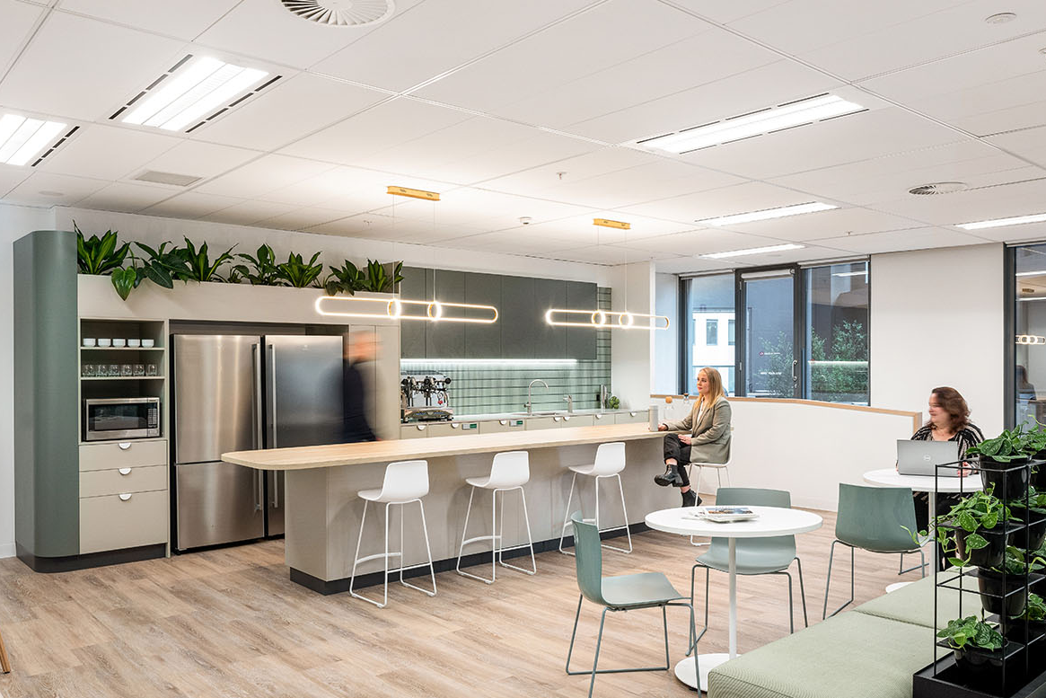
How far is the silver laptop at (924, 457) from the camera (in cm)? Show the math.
Opposite edges: (897, 457), (959, 459)
Real size ≈ 36.4 cm
Size in the image = √((959 - 897)² + (459 - 457)²) = 62 px
Focal length ≈ 850 px
Distance = focal length · real size / size in the image = 850 · 36.4 / 62 = 499.0 cm
